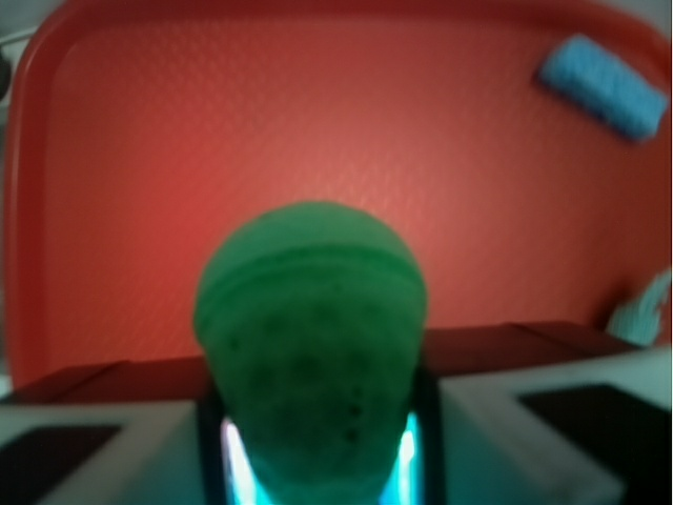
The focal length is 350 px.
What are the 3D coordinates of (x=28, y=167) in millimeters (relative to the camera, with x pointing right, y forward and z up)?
(-171, 190, 53)

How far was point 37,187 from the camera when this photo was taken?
191 millimetres

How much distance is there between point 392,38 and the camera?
18.0 centimetres

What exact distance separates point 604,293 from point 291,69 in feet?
0.673

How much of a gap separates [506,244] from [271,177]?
5.02 inches

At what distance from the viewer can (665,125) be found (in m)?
0.171

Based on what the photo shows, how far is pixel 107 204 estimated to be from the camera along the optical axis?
0.189 metres

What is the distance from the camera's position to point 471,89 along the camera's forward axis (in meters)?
0.178

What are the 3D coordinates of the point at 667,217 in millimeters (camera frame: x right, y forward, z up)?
(193, 172, 22)

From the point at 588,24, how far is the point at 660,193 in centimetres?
10.0

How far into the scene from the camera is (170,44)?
186 mm

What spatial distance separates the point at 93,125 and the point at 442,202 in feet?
0.653

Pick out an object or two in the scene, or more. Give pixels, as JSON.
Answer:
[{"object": "green ball", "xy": [310, 337]}]

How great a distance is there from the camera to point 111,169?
189 millimetres

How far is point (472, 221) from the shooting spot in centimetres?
17.8
